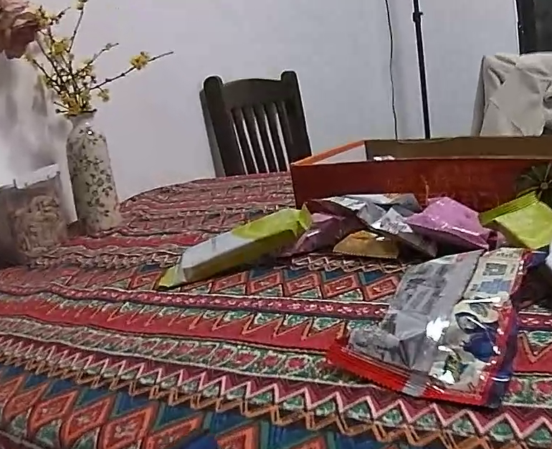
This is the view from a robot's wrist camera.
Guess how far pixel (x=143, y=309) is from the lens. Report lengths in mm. 445 mm
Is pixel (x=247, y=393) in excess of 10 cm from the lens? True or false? True
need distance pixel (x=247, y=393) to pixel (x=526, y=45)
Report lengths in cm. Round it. 212 cm
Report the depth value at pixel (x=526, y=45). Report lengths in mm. 1937 mm
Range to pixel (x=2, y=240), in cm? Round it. 74 cm
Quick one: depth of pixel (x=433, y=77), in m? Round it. 2.00 m
